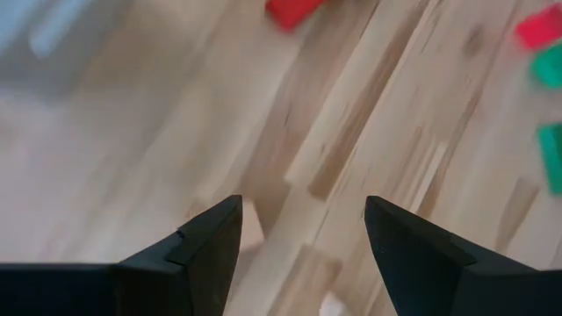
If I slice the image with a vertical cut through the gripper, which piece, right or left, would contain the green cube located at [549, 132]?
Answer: Right
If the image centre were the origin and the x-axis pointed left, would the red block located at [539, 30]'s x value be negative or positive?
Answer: Negative
